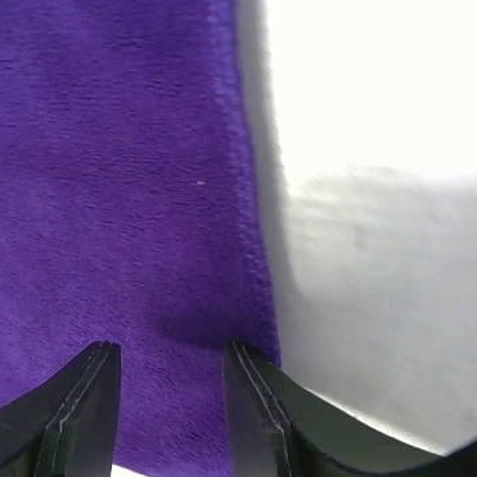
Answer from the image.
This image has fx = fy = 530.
The towel located at (x=17, y=163), left or right of the fingertips, and how much? No need to be exact.
Answer: 44 mm to the left.
How far is the towel located at (x=17, y=163) beyond where the jaws currently end, along the gripper axis? No need to be exact.
Answer: Around 48 mm.
